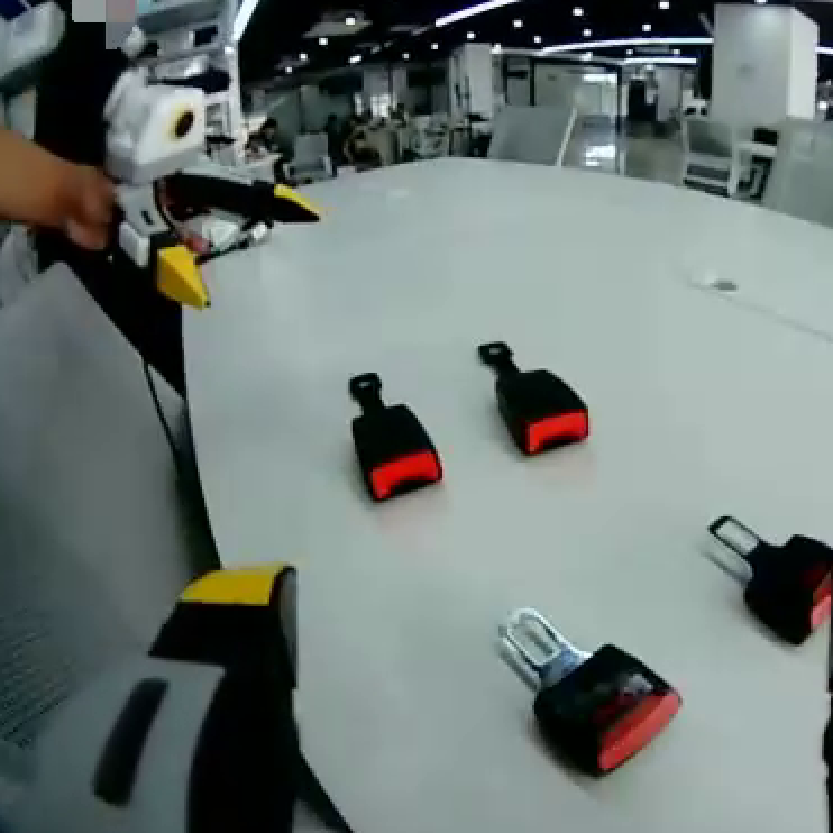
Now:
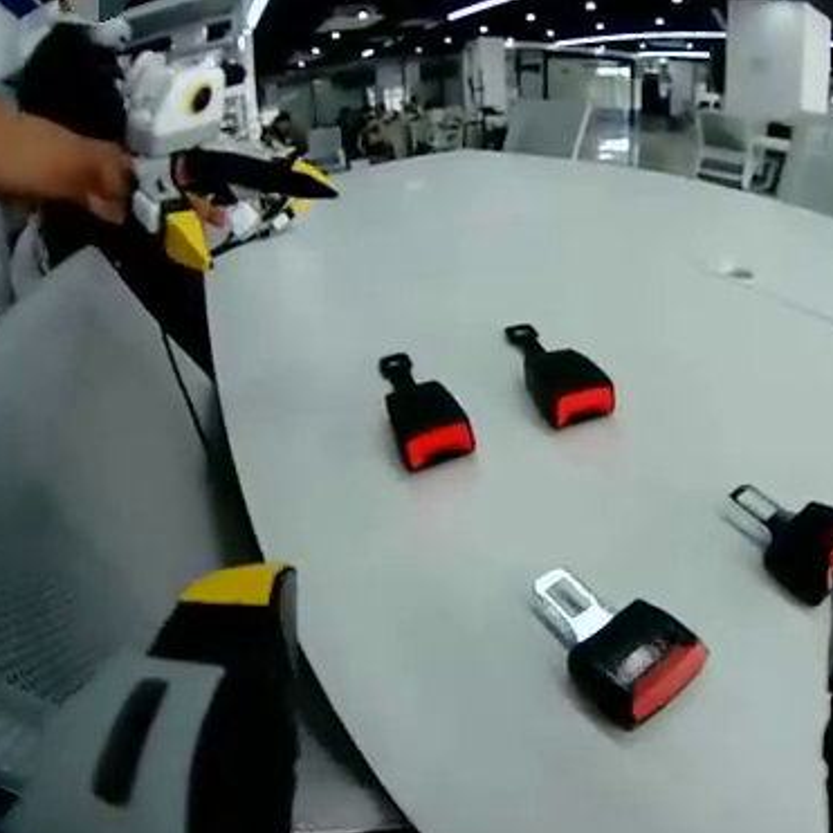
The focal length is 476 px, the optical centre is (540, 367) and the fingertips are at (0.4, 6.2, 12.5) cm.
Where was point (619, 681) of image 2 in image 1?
[587, 730]
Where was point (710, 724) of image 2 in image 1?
[683, 772]
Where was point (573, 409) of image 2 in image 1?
[545, 435]
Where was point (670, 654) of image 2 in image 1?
[640, 703]
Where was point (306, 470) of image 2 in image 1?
[273, 496]
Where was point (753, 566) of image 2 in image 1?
[733, 604]
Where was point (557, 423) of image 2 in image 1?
[529, 449]
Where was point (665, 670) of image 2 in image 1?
[635, 719]
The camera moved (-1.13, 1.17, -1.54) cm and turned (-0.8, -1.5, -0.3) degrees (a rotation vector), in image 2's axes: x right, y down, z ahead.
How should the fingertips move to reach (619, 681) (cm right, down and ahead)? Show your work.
Match in image 1: (587, 730)
Lens distortion: too large to triangulate
Depth by eye ≈ 16.3 cm
Right of the camera ≈ 3.2 cm
Down from the camera ≈ 12.9 cm
Offset = (right, down, depth) - fingertips = (3.2, 12.9, 16.3) - (0.4, 6.2, 12.5) = (2.8, 6.7, 3.8) cm
Would closing now pinch that exact spot? no
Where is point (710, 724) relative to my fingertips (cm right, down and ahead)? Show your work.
Match in image 1: (683, 772)
Lens distortion: too large to triangulate
Depth by eye ≈ 16.1 cm
Right of the camera ≈ 7.7 cm
Down from the camera ≈ 16.2 cm
Offset = (right, down, depth) - fingertips = (7.7, 16.2, 16.1) - (0.4, 6.2, 12.5) = (7.3, 10.0, 3.6) cm
Would closing now pinch that exact spot? no
